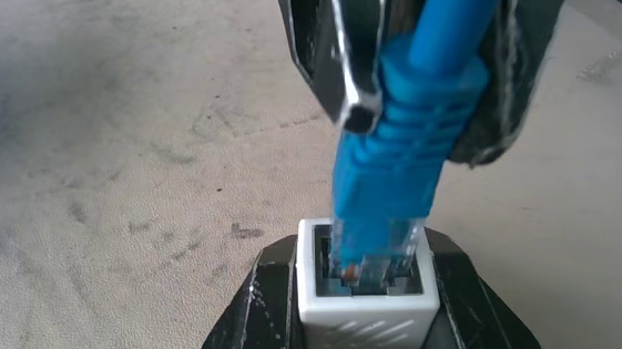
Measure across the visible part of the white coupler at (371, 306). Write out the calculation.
Physical size ≈ 2.3 cm
Endpoints: (298, 306), (439, 306)
Size in the image = 439 − 298 = 141 px
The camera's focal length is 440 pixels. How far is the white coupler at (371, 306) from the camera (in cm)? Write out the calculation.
Distance from the camera = focal length × physical size ÷ size in the image = 440 × 2.3 ÷ 141 = 7.2 cm
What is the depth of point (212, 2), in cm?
19.0
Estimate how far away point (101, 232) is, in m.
0.116
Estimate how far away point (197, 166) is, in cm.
13.0
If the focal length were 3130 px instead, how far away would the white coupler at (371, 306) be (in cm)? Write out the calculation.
Distance from the camera = focal length × physical size ÷ size in the image = 3130 × 2.3 ÷ 141 = 51.1 cm
